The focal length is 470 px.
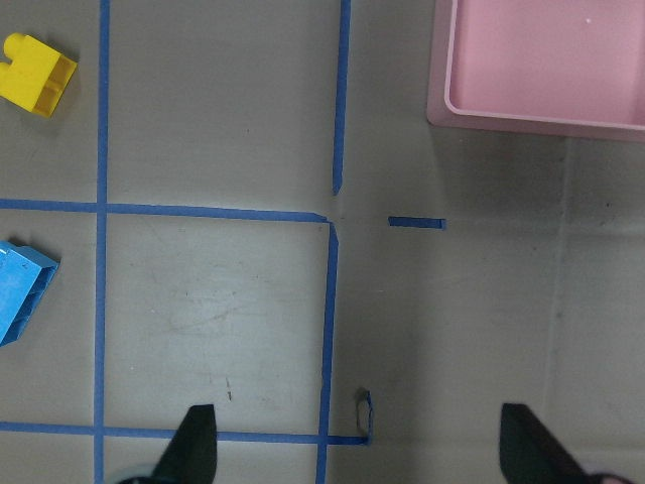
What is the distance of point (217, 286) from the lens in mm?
486

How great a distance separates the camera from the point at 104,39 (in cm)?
46.3

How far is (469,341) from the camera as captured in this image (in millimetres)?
496

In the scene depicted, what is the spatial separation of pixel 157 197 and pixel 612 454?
561 millimetres

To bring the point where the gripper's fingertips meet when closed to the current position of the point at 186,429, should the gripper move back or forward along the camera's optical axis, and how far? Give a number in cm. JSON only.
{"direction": "back", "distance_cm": 3.3}

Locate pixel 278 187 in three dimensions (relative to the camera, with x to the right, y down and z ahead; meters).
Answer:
(-0.048, -0.058, 0.479)

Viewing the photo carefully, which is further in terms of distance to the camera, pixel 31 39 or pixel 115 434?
pixel 115 434

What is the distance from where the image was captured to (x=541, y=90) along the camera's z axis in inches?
18.67

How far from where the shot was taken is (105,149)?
0.472 metres

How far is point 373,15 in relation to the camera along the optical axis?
466mm

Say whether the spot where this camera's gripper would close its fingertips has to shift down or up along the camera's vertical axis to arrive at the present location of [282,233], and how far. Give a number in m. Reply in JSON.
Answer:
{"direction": "up", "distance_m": 0.068}

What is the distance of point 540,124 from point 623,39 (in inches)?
6.34

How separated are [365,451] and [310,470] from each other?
62 mm

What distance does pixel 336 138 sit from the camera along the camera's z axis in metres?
0.475

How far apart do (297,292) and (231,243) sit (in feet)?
0.282

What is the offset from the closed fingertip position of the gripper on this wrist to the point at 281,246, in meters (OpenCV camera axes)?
(-0.057, -0.055, 0.324)

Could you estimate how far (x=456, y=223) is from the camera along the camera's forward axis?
485mm

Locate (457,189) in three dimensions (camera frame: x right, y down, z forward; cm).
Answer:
(13.6, -5.7, 48.2)

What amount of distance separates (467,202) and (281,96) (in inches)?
8.59

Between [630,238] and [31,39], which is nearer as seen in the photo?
[31,39]

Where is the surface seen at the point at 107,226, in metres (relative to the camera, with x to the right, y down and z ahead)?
(-0.223, -0.018, 0.479)

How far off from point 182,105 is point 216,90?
0.121 feet

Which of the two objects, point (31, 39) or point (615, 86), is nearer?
point (31, 39)

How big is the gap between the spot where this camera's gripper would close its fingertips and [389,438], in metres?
0.379

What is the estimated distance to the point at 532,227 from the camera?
487 mm
